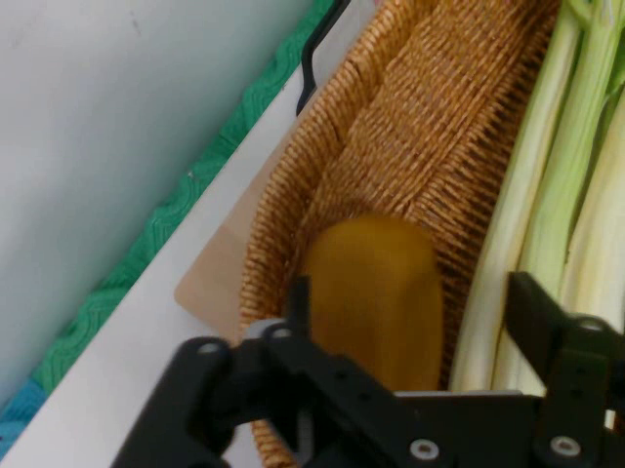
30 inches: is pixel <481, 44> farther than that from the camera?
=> No.
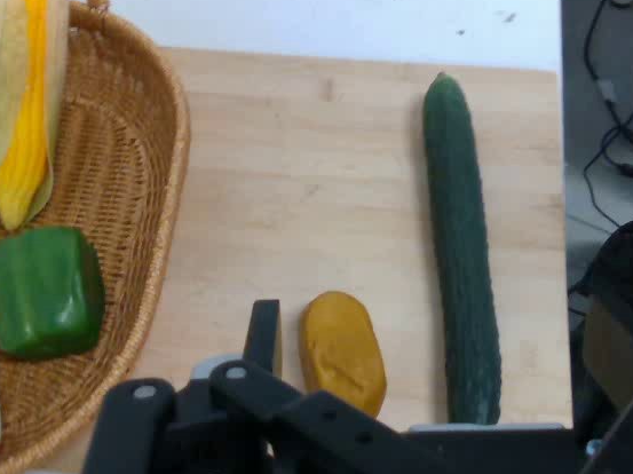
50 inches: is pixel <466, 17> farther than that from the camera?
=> No.
